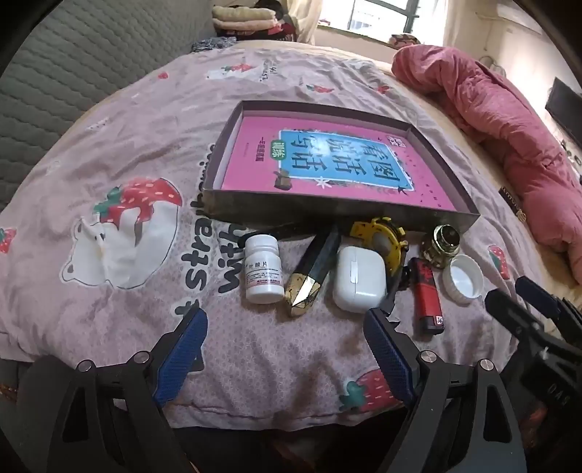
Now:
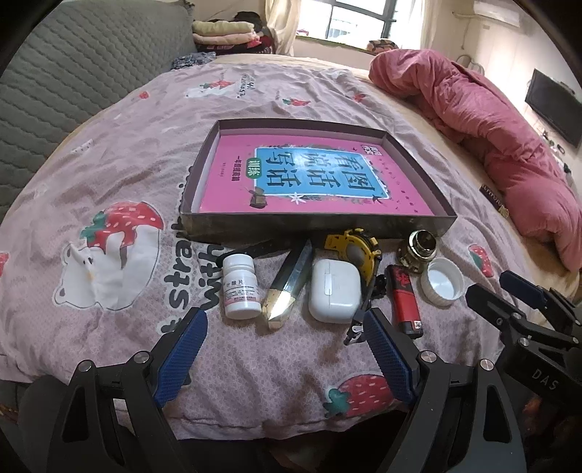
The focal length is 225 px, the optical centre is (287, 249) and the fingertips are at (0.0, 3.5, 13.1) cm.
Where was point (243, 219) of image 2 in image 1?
[267, 200]
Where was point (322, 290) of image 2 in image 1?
[347, 278]
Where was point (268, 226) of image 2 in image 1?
[293, 209]
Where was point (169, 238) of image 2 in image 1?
[188, 215]
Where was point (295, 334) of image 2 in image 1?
[316, 322]
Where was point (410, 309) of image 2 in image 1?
[432, 304]
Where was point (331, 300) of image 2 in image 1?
[356, 289]
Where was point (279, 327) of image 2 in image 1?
[301, 314]
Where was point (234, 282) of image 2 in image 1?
[258, 264]
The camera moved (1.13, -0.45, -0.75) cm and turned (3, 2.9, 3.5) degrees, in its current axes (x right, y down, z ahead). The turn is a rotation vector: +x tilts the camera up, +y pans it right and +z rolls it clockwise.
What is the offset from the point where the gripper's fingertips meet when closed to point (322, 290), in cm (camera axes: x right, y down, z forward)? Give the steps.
Same point in image 1: (347, 278)
Lens distortion: too large to triangulate
Estimated depth ≈ 17.1 cm
Right of the camera = (x − centre x) × depth / focal length = (322 − 287) × 17.1 / 225 = 2.7 cm
Down from the camera = (y − centre y) × depth / focal length = (290 − 249) × 17.1 / 225 = 3.1 cm
From the fingertips = (right, down, depth) − fingertips = (2.7, 3.1, 17.1) − (0.0, 3.5, 13.1) = (2.7, -0.4, 4.0) cm
Between the fingers? no
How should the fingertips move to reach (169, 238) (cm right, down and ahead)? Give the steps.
Same point in image 1: (188, 215)
Lens distortion: too large to triangulate
Estimated depth ≈ 18.6 cm
Right of the camera ≈ -10.8 cm
Down from the camera ≈ -1.1 cm
From the fingertips = (right, down, depth) − fingertips = (-10.8, -1.1, 18.6) − (0.0, 3.5, 13.1) = (-10.8, -4.6, 5.5) cm
Between the fingers? no
